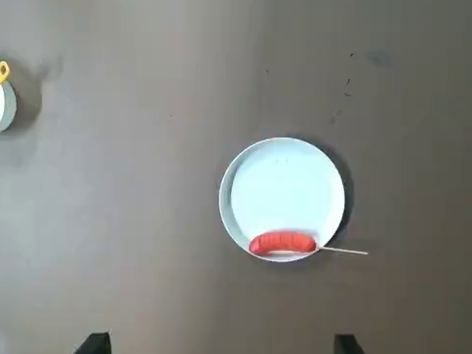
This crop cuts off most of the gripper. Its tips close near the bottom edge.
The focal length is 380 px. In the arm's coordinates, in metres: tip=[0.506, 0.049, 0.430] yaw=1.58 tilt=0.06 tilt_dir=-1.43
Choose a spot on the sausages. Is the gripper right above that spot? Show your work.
Sausages: at (284, 242)
Where the gripper would land: (258, 207)
Error right in the picture ≈ 0.039 m
Error up in the picture ≈ -0.048 m
Picture right, in the arm's axes = (cos(yaw), sin(yaw)) = (cos(1.58), sin(1.58)) = (-0.009, 1.000)
Picture up, in the arm's axes = (-sin(yaw), cos(yaw)) = (-1.000, -0.009)
Move = error right × picture right + error up × picture up = 0.039 × (-0.009, 1.000) + (-0.048) × (-1.000, -0.009) = (0.048, 0.039) m
Goal = tip + move = (0.506, 0.049) + (0.048, 0.039) = (0.554, 0.088) m
Distance to move = √(0.048² + 0.039²) = 0.062 m
Lined up (within 0.02 m)? 0.062 ≥ 0.02, so no
